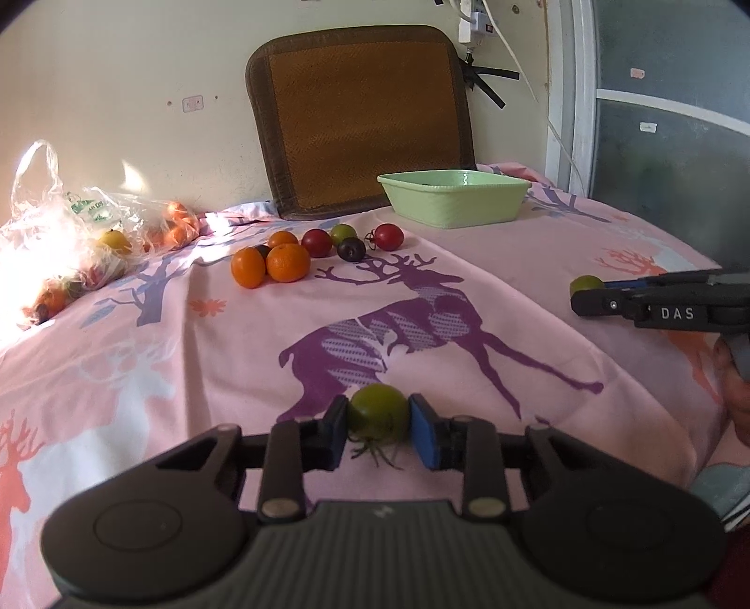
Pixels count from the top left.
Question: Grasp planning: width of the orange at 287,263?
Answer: 3.7 cm

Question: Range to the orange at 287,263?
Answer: 27.3 cm

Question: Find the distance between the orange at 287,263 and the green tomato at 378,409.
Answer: 17.7 cm

